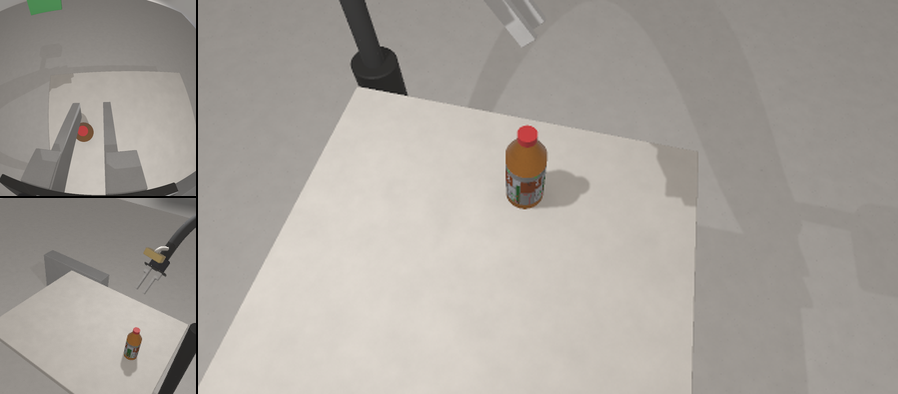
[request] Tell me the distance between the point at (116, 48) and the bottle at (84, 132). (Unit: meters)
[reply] A straight line from the point at (116, 48) to the bottle at (84, 132) would be 1.70 m long.
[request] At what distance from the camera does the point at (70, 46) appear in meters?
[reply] Looking through the camera, the point at (70, 46) is about 1.67 m away.
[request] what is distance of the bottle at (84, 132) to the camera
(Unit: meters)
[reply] Looking through the camera, the bottle at (84, 132) is about 0.31 m away.
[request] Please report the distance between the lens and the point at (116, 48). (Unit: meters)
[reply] Along the camera's viewing axis, the point at (116, 48) is 1.72 m out.
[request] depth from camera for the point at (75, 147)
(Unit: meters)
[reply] The point at (75, 147) has a depth from the camera of 0.44 m.
